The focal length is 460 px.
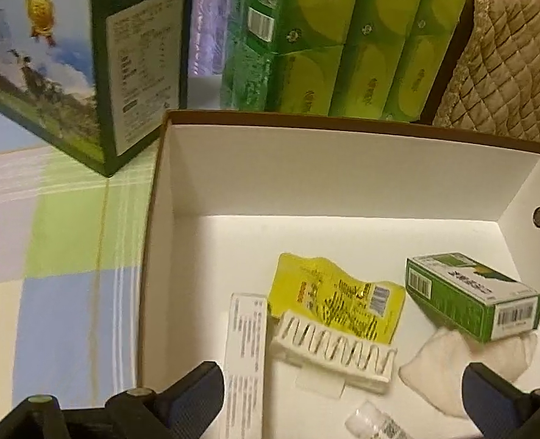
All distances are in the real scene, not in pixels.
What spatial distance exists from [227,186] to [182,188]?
1.52 inches

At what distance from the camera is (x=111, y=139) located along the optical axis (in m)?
0.412

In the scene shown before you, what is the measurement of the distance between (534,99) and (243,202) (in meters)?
0.535

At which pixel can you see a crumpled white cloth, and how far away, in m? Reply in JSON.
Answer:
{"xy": [440, 366], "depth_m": 0.313}

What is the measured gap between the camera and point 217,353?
333mm

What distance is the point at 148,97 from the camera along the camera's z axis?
0.429 m

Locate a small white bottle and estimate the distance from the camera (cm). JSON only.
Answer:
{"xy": [380, 430], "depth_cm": 29.1}

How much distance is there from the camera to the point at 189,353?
0.330 meters

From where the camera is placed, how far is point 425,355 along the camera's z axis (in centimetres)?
32.0

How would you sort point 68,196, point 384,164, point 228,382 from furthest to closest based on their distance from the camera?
point 68,196 > point 384,164 > point 228,382

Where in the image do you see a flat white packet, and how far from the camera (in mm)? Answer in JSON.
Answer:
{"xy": [246, 353], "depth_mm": 294}

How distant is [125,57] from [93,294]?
20.1cm

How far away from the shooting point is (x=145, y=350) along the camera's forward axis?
0.712ft

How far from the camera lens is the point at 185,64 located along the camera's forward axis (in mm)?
453

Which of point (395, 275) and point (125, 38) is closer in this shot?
point (125, 38)

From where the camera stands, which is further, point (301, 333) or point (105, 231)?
point (105, 231)

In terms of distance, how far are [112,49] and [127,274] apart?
188 mm

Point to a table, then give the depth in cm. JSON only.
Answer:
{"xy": [2, 263], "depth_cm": 35.9}

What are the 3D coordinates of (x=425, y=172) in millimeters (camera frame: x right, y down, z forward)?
(138, -44, 391)

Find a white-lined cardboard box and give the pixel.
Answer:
(161,263)

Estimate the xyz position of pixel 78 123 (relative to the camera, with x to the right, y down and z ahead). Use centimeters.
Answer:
(-18.4, -9.3, 40.0)

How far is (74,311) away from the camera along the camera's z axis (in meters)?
0.341

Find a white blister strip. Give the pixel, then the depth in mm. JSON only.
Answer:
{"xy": [334, 353], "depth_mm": 296}
